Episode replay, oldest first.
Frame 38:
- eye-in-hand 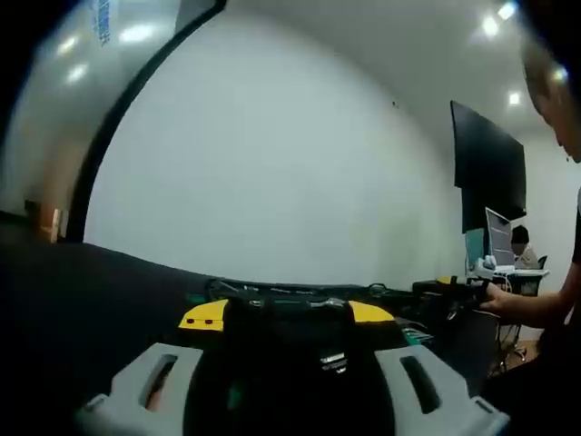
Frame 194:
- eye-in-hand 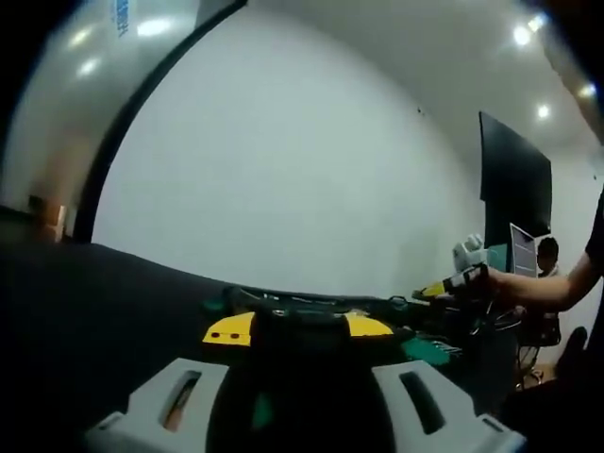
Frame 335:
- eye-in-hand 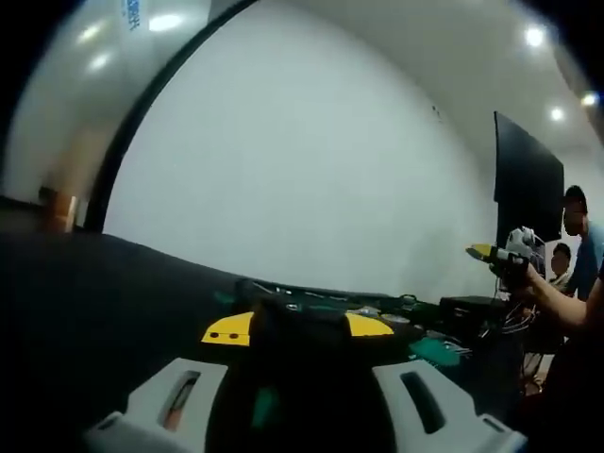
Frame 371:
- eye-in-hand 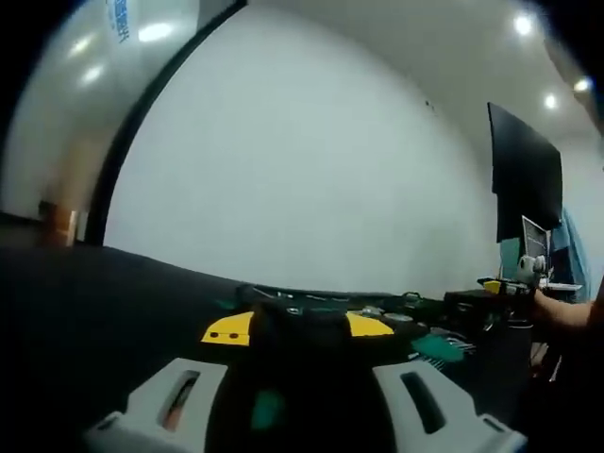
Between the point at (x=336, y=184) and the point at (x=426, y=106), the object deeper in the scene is the point at (x=426, y=106).
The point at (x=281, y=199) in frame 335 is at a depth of 68.5 cm.
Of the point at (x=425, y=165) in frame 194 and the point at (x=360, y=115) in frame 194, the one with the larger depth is the point at (x=425, y=165) in frame 194.
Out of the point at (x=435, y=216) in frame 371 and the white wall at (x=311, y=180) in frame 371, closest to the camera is the white wall at (x=311, y=180) in frame 371.
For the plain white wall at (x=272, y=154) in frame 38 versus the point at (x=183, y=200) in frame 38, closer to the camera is the point at (x=183, y=200) in frame 38.
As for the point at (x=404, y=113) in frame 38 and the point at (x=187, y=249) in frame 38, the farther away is the point at (x=404, y=113) in frame 38.
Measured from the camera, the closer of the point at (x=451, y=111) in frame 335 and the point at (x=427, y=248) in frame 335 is the point at (x=427, y=248) in frame 335.
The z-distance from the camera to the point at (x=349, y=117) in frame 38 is 102.1 cm.
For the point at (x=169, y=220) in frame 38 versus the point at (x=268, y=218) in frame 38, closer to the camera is the point at (x=169, y=220) in frame 38.
